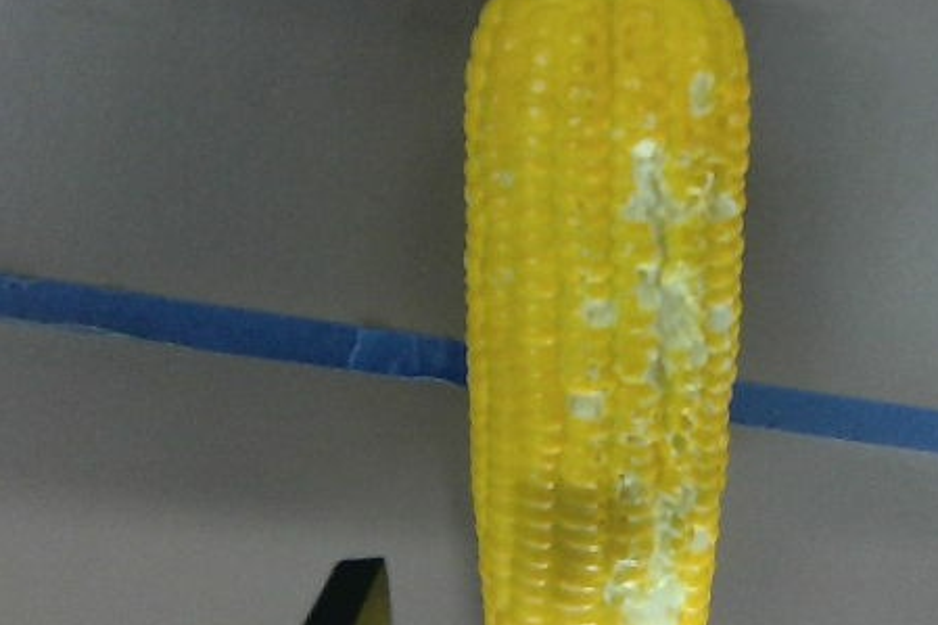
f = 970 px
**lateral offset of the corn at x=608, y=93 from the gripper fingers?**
0.012 m to the left

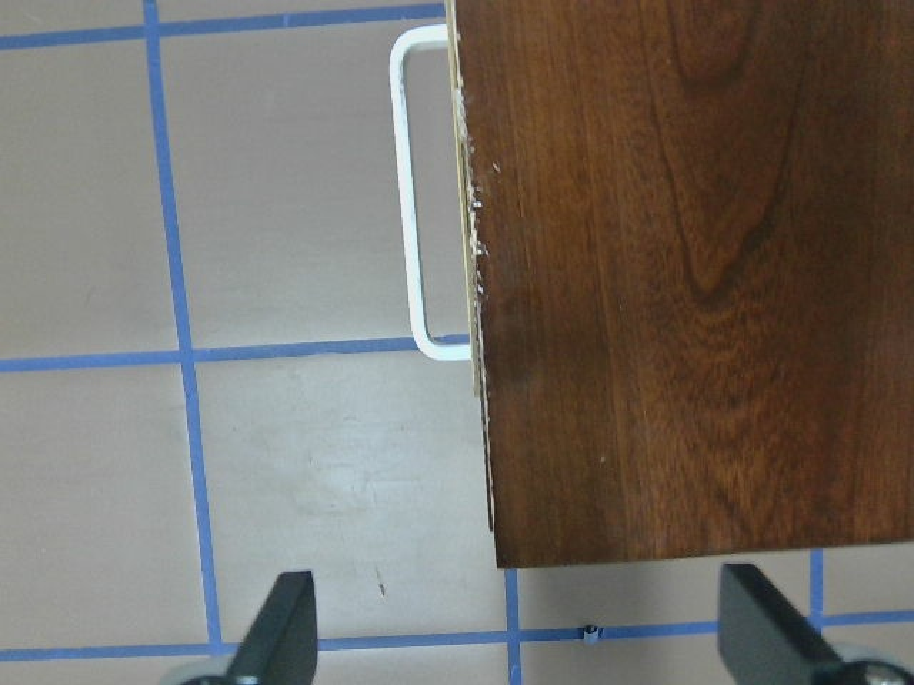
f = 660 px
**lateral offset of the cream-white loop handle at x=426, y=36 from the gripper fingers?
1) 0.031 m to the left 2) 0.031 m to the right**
1

